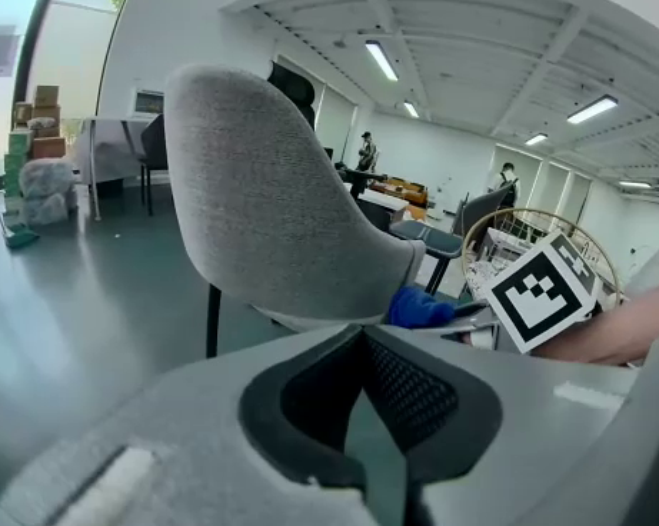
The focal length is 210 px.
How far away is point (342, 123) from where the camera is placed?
469.6 centimetres

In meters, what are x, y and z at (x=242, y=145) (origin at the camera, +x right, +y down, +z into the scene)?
(-0.076, -0.096, 0.160)

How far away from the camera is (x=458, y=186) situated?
4.21 metres

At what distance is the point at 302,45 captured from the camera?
258.2 cm

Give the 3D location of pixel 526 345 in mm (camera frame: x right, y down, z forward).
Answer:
(140, 68, 119)

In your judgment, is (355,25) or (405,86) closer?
(355,25)

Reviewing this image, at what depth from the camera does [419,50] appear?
6.450ft

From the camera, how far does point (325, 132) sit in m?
4.40

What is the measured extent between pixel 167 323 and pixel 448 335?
1068 mm

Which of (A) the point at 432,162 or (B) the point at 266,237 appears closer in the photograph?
(B) the point at 266,237

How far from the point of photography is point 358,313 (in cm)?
28.9

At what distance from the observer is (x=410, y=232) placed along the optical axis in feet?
3.35

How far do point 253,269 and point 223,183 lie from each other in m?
0.10

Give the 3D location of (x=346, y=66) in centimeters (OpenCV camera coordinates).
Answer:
(22.8, -389.9, 322.0)

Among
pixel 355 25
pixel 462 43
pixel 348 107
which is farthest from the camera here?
pixel 348 107

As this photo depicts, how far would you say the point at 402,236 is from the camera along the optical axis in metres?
0.97

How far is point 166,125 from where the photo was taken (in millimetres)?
193

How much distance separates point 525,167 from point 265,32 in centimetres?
604.4

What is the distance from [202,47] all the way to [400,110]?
424.2cm

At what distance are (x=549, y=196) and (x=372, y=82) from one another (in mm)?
5199

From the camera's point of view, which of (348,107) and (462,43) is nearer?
(462,43)

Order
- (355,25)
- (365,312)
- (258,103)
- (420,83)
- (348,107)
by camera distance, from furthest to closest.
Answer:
1. (348,107)
2. (420,83)
3. (355,25)
4. (365,312)
5. (258,103)

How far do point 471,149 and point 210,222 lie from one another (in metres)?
5.41
